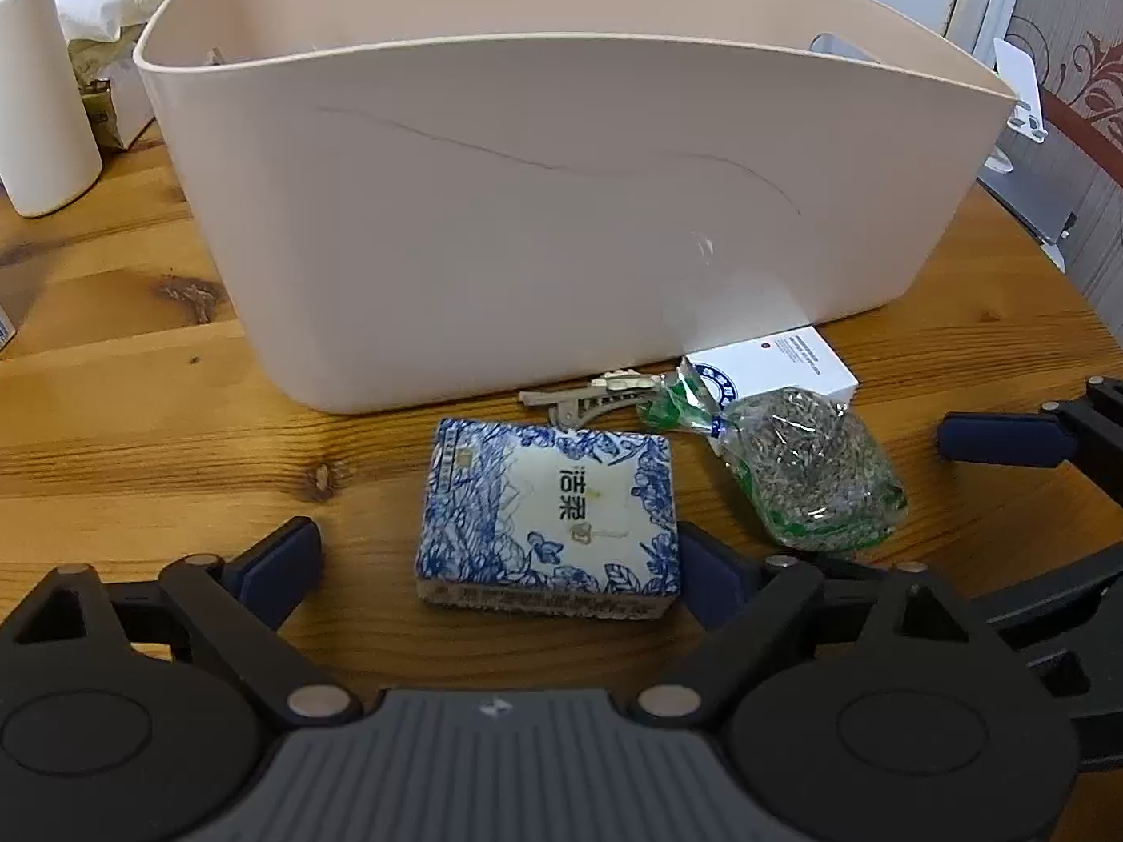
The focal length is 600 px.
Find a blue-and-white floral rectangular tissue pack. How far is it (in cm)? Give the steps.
Location: (548, 518)
Opposite edges: (423, 511), (676, 530)
Apparent size = √((676 − 423)² + (530 − 511)²) = 254 px
True size ≈ 6.1 cm
Distance = focal length × true size ÷ apparent size = 600 × 6.1 ÷ 254 = 14.4 cm
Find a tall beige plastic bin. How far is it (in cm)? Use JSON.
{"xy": [535, 197], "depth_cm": 12.2}
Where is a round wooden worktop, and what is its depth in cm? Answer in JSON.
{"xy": [95, 437], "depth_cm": 17.4}
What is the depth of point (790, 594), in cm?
8.2
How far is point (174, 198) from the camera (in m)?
0.268
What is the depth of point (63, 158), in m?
0.255
